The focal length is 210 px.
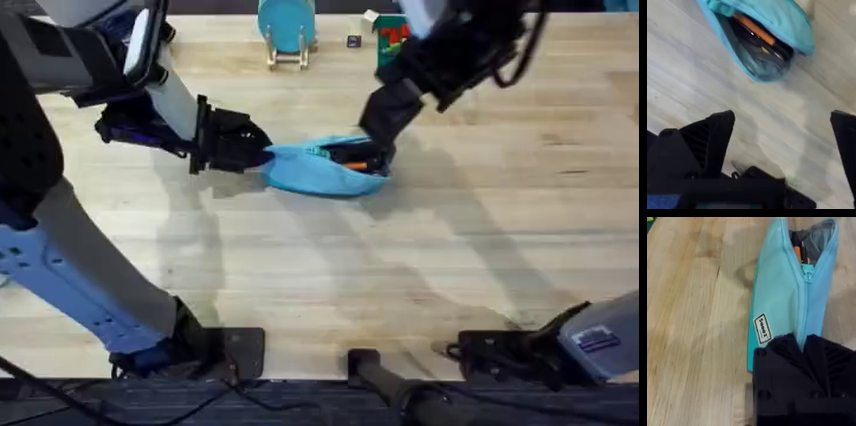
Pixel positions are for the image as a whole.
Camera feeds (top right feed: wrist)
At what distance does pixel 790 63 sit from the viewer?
1.012ft

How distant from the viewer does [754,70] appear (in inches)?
11.42

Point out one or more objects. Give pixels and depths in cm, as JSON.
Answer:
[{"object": "orange pen", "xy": [754, 31], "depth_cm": 29.6}]

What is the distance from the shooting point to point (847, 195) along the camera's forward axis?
492 millimetres

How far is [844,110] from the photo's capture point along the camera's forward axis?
1.252 feet

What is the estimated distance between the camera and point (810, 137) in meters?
0.43

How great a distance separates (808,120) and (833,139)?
70 mm

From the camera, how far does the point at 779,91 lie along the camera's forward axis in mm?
387

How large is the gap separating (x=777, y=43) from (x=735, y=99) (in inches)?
6.01

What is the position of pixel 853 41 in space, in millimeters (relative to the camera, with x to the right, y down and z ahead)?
(163, -101, 318)

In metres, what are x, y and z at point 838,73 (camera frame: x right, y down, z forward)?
(0.149, -0.053, 0.349)

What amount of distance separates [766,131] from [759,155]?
0.07m

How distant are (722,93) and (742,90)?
4.0cm

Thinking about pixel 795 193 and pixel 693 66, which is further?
pixel 795 193

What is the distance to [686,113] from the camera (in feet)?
1.48

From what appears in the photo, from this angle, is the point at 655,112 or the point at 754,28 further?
the point at 655,112

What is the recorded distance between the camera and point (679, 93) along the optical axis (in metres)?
0.43

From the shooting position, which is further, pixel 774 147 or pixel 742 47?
pixel 774 147
